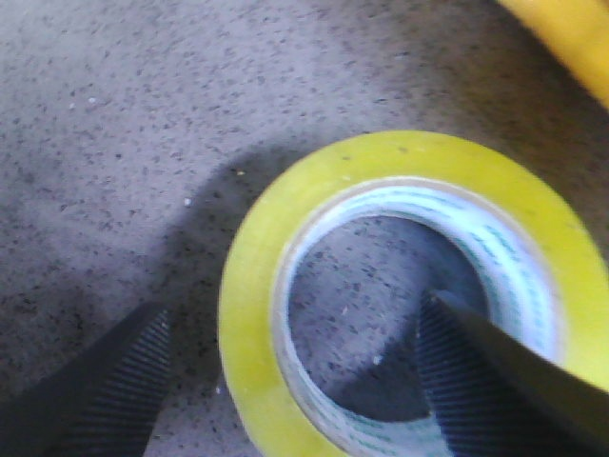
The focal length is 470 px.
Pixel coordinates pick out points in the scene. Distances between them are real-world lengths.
Length of the straight line joining point 16,238 and point 383,327? 0.155 m
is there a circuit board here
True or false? false
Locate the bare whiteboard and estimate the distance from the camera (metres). bare whiteboard not visible
Tell me: point 516,44 or the tape at 249,287, which is nearer the camera? the tape at 249,287
Quick one: depth of point 43,109? 0.209 m
